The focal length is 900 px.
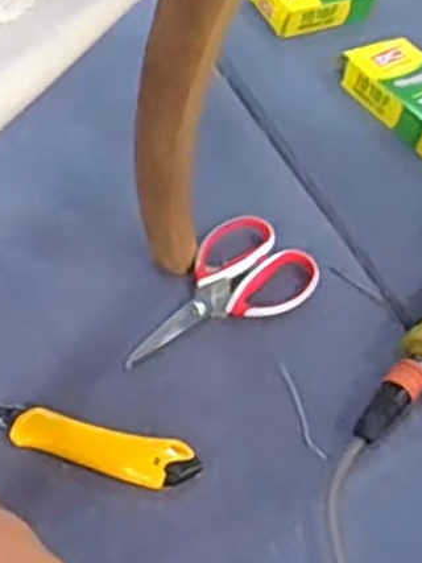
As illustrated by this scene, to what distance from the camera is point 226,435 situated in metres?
0.688

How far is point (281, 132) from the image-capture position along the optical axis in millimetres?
926

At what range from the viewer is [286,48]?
988 millimetres

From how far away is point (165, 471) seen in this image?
64.8cm

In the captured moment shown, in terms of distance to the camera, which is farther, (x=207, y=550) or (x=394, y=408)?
(x=394, y=408)

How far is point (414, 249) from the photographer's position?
0.816 meters

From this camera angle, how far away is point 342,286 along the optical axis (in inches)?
31.48

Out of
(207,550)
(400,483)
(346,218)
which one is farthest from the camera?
(346,218)

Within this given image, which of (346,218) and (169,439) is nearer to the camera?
(169,439)

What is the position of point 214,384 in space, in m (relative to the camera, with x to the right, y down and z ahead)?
(0.002, 0.082, 0.719)

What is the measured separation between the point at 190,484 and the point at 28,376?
0.497 ft

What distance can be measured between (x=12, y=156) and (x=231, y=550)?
1.331 ft

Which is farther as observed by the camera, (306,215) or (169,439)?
(306,215)

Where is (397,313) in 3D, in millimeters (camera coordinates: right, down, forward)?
(156, 28, 786)

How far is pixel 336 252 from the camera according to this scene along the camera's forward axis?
828 mm

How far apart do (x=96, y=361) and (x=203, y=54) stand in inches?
10.17

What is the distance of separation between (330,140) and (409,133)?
0.074 m

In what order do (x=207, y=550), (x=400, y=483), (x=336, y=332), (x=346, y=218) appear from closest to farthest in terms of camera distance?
(x=207, y=550) → (x=400, y=483) → (x=336, y=332) → (x=346, y=218)

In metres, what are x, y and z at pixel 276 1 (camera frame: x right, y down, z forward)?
(0.067, -0.293, 0.969)

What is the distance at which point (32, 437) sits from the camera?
642mm

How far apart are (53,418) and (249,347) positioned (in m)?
0.182

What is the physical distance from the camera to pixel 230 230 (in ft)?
2.631

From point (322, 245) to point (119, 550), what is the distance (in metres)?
0.350
